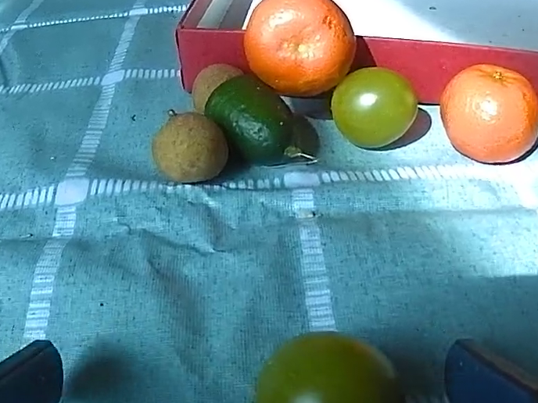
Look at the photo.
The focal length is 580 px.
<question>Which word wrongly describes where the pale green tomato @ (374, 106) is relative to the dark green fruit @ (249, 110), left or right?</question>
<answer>left</answer>
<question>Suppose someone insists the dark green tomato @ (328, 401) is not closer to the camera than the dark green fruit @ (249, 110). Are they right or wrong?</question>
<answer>wrong</answer>
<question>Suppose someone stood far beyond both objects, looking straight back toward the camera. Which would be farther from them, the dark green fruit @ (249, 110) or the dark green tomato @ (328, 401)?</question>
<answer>the dark green tomato</answer>
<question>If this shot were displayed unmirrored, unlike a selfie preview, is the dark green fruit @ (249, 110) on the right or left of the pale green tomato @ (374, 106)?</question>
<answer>left</answer>
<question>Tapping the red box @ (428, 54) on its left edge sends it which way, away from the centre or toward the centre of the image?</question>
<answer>away from the centre</answer>
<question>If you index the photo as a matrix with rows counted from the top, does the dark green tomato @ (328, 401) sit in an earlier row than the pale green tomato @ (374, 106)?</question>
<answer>no</answer>
